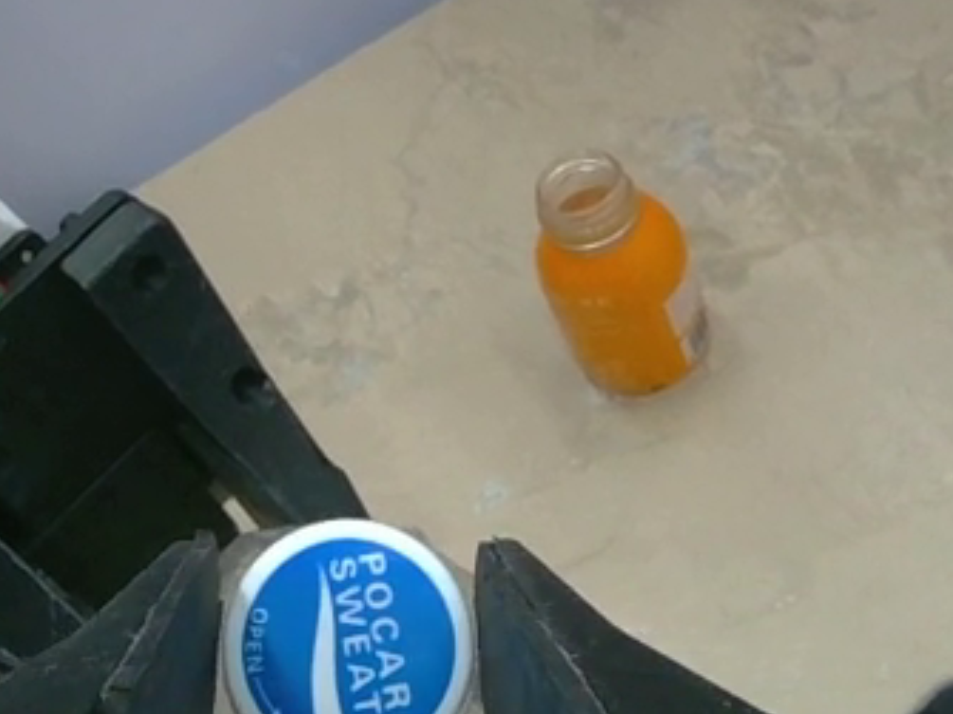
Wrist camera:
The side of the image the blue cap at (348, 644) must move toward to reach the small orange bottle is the right.
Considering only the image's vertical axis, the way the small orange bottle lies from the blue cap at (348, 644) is up.
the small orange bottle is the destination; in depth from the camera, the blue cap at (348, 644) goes farther
